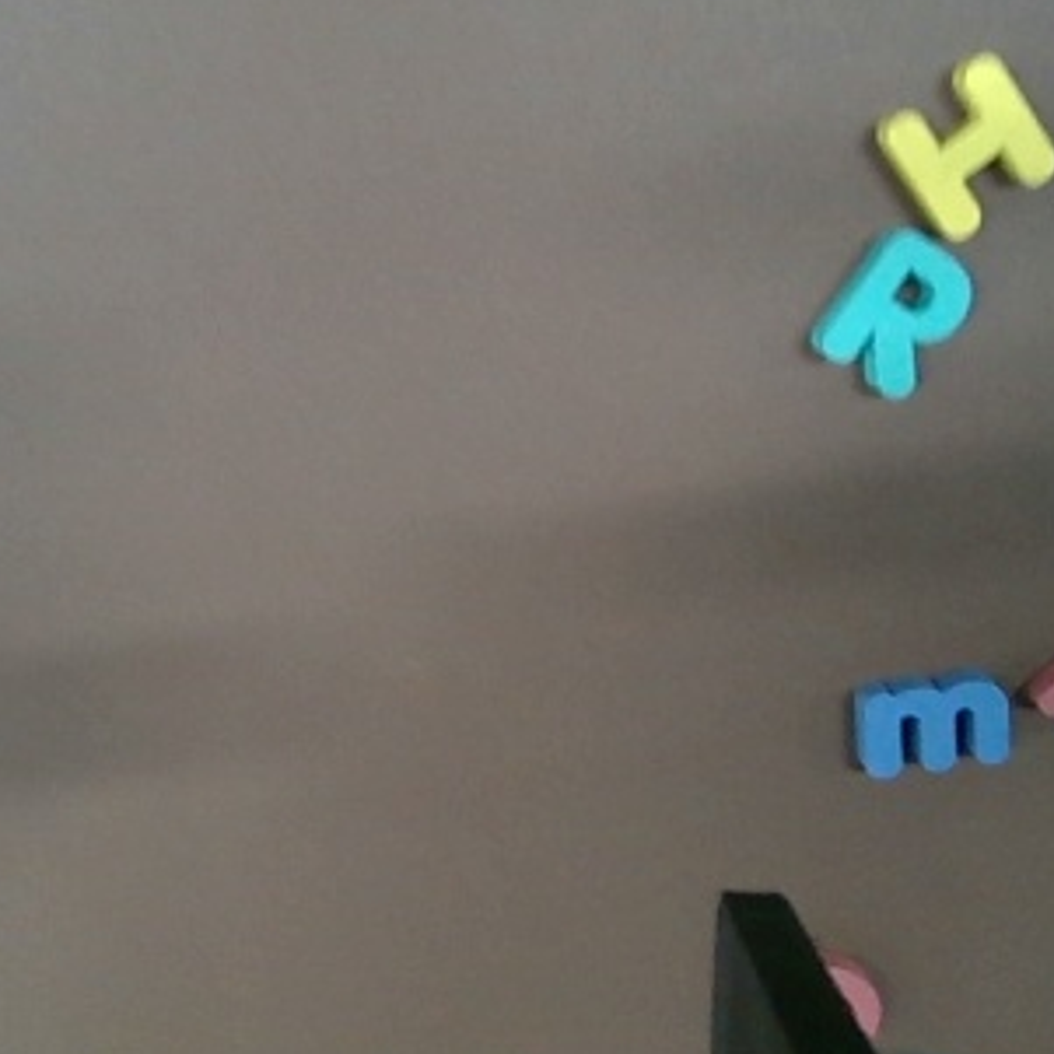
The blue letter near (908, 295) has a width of one inch.
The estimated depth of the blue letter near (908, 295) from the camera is thirteen inches.
